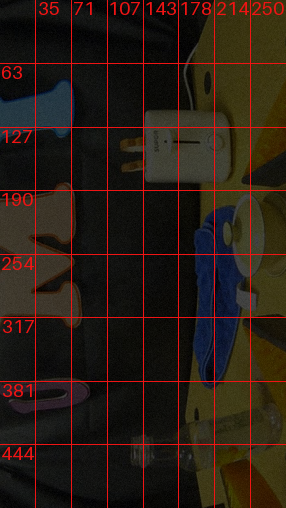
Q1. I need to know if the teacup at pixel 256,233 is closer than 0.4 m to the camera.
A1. yep

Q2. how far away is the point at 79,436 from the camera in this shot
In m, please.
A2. 0.715 m

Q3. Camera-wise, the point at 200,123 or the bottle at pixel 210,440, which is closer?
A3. the bottle at pixel 210,440

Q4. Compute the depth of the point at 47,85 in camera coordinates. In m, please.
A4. 0.580 m

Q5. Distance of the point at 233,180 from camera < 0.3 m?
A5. nope

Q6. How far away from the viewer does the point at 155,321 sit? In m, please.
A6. 0.732 m

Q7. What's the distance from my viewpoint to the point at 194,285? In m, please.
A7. 0.752 m

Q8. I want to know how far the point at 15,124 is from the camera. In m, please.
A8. 0.598 m

